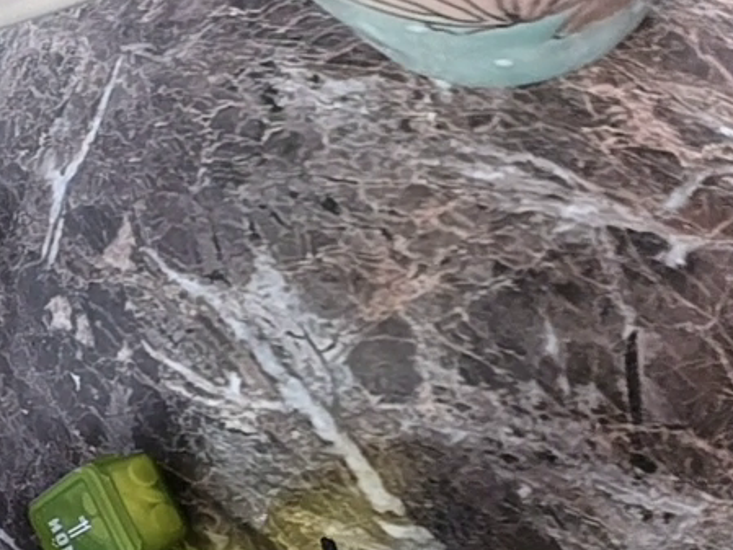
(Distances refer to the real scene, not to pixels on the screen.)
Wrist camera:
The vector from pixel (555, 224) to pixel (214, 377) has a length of 0.09 meters.
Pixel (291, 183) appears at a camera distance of 0.13 meters.
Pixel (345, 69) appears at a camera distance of 0.12 meters.
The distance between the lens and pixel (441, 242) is 0.11 meters.
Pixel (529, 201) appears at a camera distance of 0.10 meters.
